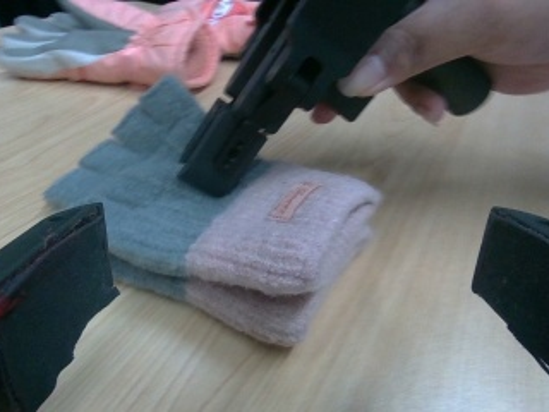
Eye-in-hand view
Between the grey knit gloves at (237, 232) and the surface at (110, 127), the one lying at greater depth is the surface at (110, 127).
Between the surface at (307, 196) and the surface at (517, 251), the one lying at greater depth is the surface at (307, 196).
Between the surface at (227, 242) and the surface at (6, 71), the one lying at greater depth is the surface at (6, 71).
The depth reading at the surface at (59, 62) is 30.7 centimeters.
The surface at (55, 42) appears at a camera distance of 31.3 centimeters.
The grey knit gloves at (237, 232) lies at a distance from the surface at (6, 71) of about 33.4 centimeters.
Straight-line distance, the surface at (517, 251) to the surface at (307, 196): 8.7 centimeters.
